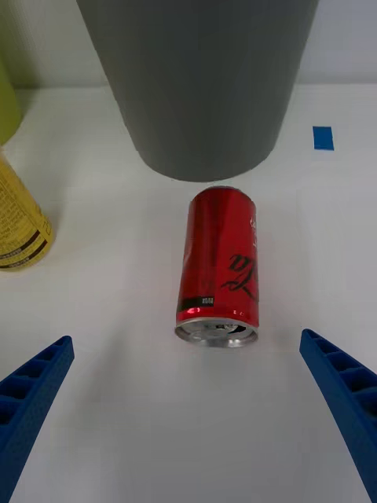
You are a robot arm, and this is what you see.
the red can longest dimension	11 cm.
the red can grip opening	5 cm.
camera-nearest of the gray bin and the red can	The red can.
